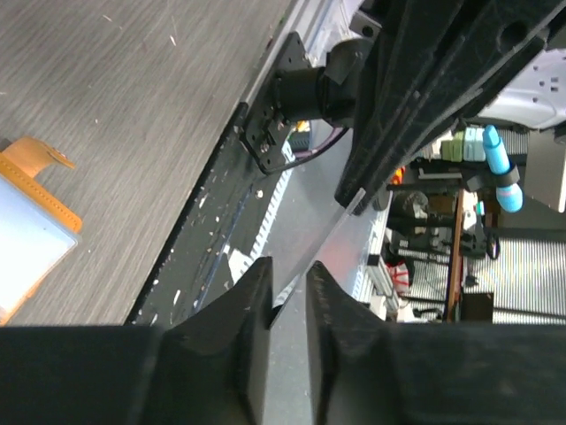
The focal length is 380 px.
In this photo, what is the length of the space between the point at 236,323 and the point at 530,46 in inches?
5.98

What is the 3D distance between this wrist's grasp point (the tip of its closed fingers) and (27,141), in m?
0.176

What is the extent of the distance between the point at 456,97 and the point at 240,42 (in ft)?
1.135

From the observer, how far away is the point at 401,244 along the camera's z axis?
12.523 feet

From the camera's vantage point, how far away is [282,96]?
46.2cm

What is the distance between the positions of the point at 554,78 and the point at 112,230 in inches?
17.90

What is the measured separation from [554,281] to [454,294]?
1479mm

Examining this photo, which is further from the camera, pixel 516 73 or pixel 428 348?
pixel 516 73

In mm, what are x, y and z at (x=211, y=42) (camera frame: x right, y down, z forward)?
(-71, -170, 382)

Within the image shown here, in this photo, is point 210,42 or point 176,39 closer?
point 176,39

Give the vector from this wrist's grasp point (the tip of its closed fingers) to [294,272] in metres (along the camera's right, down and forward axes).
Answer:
(0.015, 0.065, 0.389)

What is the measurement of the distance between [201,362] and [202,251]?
1.113 feet

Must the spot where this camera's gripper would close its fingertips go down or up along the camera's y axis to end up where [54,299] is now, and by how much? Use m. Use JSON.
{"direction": "down", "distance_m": 0.039}

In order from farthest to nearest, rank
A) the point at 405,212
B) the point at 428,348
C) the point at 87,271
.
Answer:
the point at 405,212 > the point at 87,271 > the point at 428,348

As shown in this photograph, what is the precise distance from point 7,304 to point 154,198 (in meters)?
0.132

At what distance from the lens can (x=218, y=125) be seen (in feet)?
1.298

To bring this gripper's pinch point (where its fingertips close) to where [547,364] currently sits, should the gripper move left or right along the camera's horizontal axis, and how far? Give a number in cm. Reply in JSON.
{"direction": "right", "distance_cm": 2.1}

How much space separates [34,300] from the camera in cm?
24.2

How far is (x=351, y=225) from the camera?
74.0 centimetres

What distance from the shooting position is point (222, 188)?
40.3 cm

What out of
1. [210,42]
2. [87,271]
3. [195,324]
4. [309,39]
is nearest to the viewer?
[195,324]

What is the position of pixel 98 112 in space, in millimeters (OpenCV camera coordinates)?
(-133, -72, 278)

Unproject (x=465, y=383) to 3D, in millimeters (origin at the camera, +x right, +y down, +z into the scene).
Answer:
(15, 14, 30)

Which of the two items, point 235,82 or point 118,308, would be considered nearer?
point 118,308

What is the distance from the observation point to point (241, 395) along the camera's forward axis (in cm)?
6.4

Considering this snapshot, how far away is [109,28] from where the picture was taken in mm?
284

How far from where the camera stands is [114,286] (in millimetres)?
293
